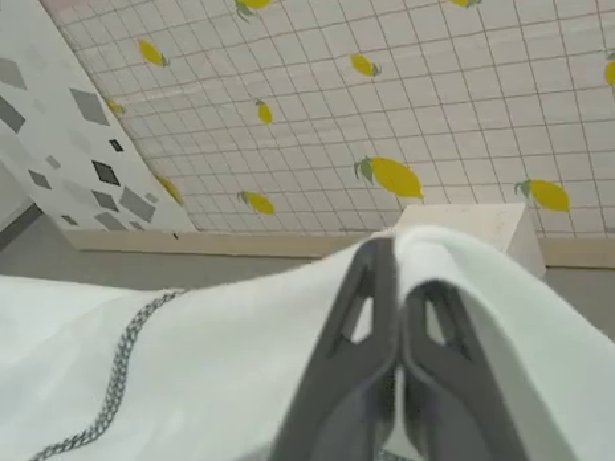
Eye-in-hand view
Estimate how far from the lens pixel (595,27) is. Answer in centimeters. Seen from the camera, pixel (595,27) lies at a depth of 75.1 cm.
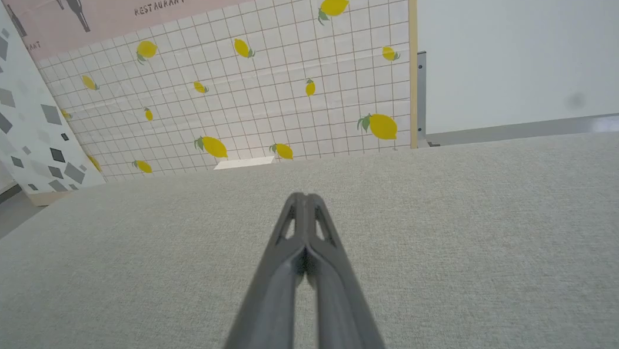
Estimate how far from the lens pixel (545,229) is. Answer in centimeters. Seen from the camera, pixel (545,229) lies at a depth of 23.8 cm.
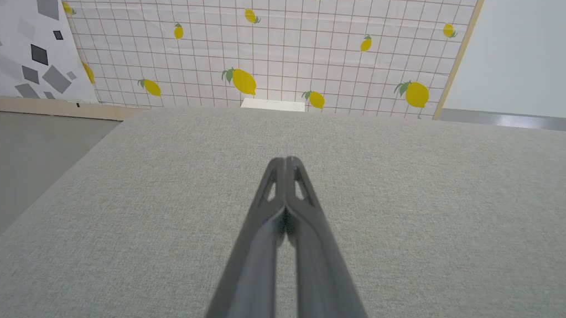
Estimate how far from the lens pixel (23,267) is. Answer in centimeters. Seen from the camera, pixel (23,267) lies at a depth of 21.1 cm.
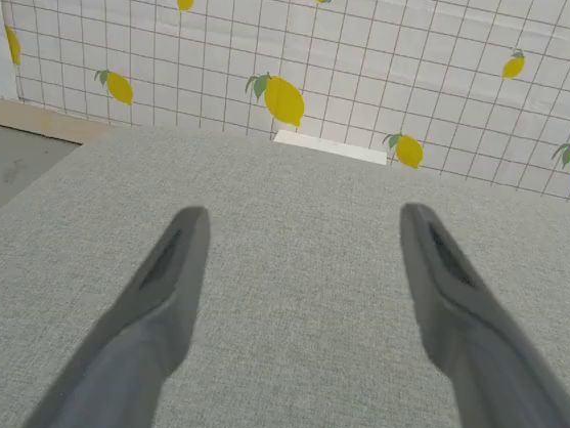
Estimate how far from the lens pixel (309,415) is. Answer in centimeters. Seen from the camera, pixel (309,415) lies at a depth of 23.1 cm.
